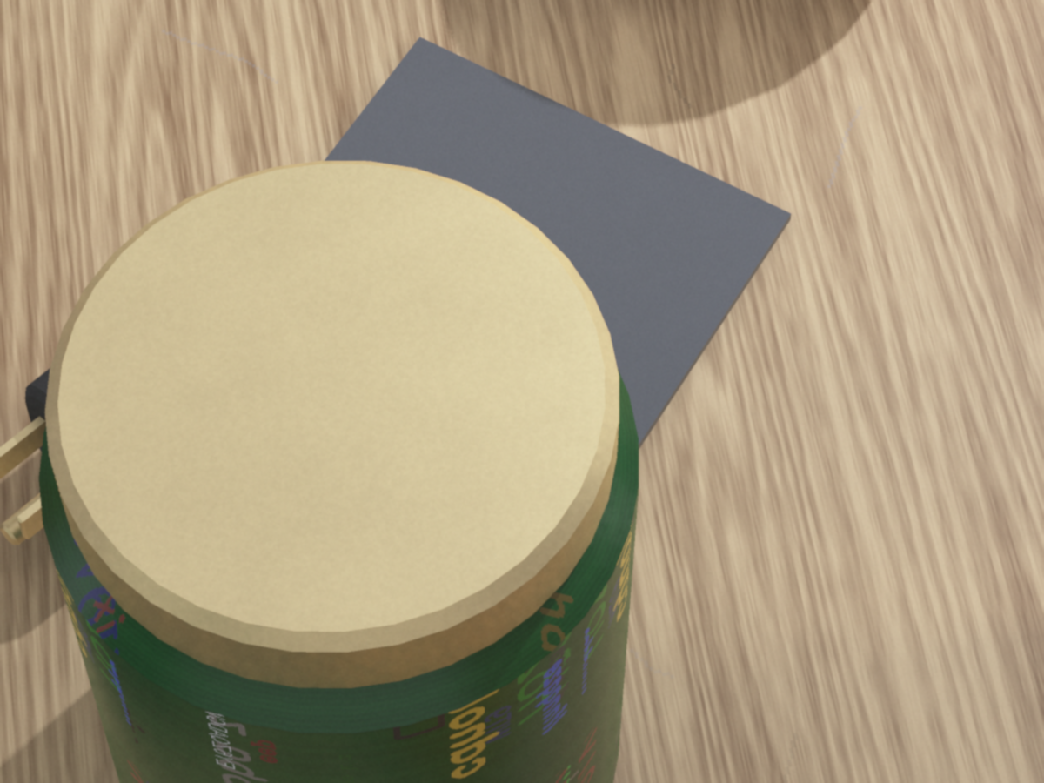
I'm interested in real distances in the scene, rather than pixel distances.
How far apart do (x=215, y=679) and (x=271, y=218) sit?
6.7 cm

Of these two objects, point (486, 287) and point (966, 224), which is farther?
point (966, 224)

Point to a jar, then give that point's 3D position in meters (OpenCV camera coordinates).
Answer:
(344,490), at (-0.024, 0.013, 0.383)

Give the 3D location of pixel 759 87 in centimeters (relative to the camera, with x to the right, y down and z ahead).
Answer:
(4.7, -6.1, 56.8)

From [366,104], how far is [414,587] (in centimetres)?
20.9

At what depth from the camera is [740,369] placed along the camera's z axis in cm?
53.4

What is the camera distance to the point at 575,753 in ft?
1.423

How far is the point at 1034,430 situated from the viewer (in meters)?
0.527

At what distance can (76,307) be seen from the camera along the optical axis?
399 mm

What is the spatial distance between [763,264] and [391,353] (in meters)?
0.167

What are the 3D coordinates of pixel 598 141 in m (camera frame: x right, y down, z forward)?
(0.015, -0.049, 0.558)

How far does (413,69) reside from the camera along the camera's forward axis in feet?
1.862

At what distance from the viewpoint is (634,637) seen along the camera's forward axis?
505mm

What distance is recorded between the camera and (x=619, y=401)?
0.411 meters

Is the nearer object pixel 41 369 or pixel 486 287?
pixel 486 287

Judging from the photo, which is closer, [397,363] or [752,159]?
[397,363]

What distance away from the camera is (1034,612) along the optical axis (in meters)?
0.508

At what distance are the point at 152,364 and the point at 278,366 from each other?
0.68 inches
